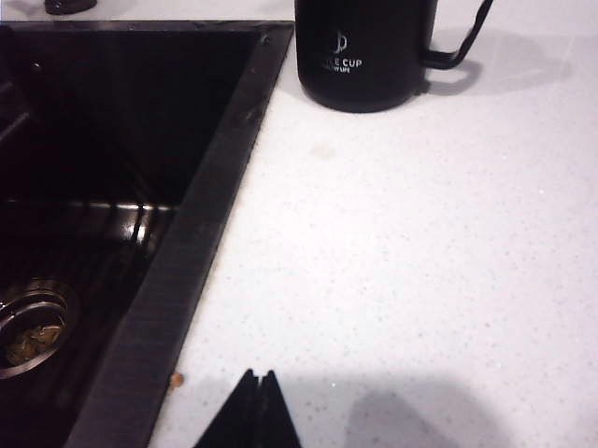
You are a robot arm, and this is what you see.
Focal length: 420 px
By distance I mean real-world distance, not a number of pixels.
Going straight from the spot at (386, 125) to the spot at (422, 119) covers 0.9 in.
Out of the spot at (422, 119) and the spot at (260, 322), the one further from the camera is the spot at (422, 119).
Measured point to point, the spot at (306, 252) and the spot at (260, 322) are 1.6 in apart.
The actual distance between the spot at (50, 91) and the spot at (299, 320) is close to 14.9 in.
